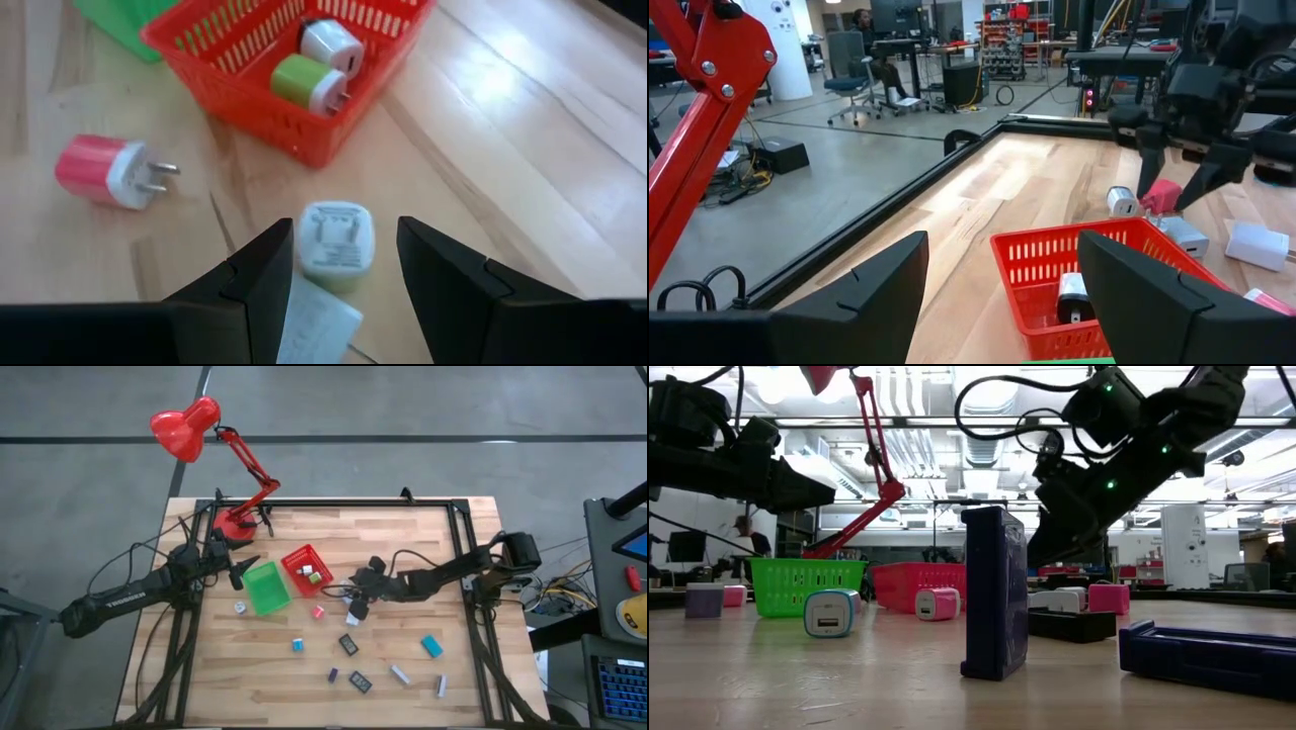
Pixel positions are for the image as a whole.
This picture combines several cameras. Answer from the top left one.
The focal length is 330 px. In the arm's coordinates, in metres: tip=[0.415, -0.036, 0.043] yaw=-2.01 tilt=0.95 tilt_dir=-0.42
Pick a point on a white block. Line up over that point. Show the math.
White block: at (319, 319)
Going straight down, the gripper lands at: (352, 263)
Offset right in the picture ≈ -0.013 m
Offset up in the picture ≈ -0.018 m
Picture right, in the arm's axes = (cos(yaw), sin(yaw)) = (cos(-2.01), sin(-2.01)) = (-0.425, -0.905)
Picture up, in the arm's axes = (-sin(yaw), cos(yaw)) = (0.905, -0.425)
Move = offset right × picture right + offset up × picture up = -0.013 × (-0.425, -0.905) + (-0.018) × (0.905, -0.425) = (-0.011, 0.019) m
Target = tip + move = (0.415, -0.036) + (-0.011, 0.019) = (0.404, -0.017) m
Length of the move = √((-0.011)² + 0.019²) = 0.022 m
Lined up already (within 0.02 m)? 0.022 ≥ 0.02, so no
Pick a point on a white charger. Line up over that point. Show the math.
White charger: at (331, 42)
Going straight down, the gripper lands at: (352, 263)
Offset right in the picture ≈ -0.007 m
Offset up in the picture ≈ 0.132 m
Picture right, in the arm's axes = (cos(yaw), sin(yaw)) = (cos(-2.01), sin(-2.01)) = (-0.425, -0.905)
Picture up, in the arm's axes = (-sin(yaw), cos(yaw)) = (0.905, -0.425)
Move = offset right × picture right + offset up × picture up = -0.007 × (-0.425, -0.905) + 0.132 × (0.905, -0.425) = (0.122, -0.050) m
Target = tip + move = (0.415, -0.036) + (0.122, -0.050) = (0.537, -0.086) m
Length of the move = √(0.122² + (-0.050)²) = 0.132 m
Lined up already (within 0.02 m)? 0.132 ≥ 0.02, so no
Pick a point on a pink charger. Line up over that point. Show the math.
Pink charger: at (106, 169)
Going straight down, the gripper lands at: (352, 263)
Offset right in the picture ≈ -0.111 m
Offset up in the picture ≈ 0.044 m
Picture right, in the arm's axes = (cos(yaw), sin(yaw)) = (cos(-2.01), sin(-2.01)) = (-0.425, -0.905)
Picture up, in the arm's axes = (-sin(yaw), cos(yaw)) = (0.905, -0.425)
Move = offset right × picture right + offset up × picture up = -0.111 × (-0.425, -0.905) + 0.044 × (0.905, -0.425) = (0.087, 0.082) m
Target = tip + move = (0.415, -0.036) + (0.087, 0.082) = (0.502, 0.046) m
Length of the move = √(0.087² + 0.082²) = 0.120 m
Lined up already (within 0.02 m)? 0.120 ≥ 0.02, so no
